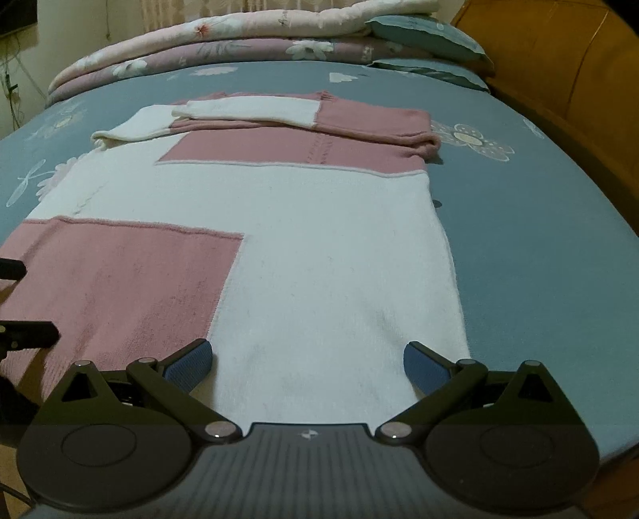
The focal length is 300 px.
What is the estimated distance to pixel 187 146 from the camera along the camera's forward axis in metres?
0.30

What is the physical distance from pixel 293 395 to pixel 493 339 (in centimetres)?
12.2

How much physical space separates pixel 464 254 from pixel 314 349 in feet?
0.44

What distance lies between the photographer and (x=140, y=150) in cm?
31.0

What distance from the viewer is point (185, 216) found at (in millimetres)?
217

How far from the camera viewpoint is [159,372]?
88 millimetres

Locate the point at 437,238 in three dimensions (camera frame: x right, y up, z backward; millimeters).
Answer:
(93, 26, -200)

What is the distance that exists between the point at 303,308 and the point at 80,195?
11.08 inches

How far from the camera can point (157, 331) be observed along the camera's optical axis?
15.2cm

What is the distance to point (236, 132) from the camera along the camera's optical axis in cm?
32.6

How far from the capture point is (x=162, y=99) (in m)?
0.51

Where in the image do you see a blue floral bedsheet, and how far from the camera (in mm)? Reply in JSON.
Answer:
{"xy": [538, 239], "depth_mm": 219}

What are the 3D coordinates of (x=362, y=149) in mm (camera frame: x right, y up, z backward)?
(57, 134, -296)

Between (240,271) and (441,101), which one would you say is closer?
(240,271)

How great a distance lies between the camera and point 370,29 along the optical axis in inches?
29.89

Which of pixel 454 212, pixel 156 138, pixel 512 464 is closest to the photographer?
pixel 512 464

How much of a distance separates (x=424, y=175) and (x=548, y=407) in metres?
0.24

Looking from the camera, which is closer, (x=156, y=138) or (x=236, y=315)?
(x=236, y=315)
